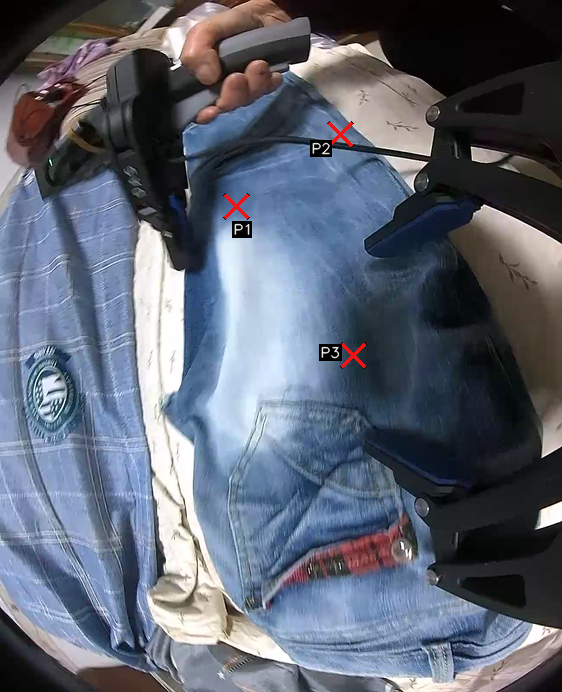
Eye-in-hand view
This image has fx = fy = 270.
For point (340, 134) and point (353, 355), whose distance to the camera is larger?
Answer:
Point (340, 134)
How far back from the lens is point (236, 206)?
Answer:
20 centimeters
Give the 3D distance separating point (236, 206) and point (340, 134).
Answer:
11 centimeters
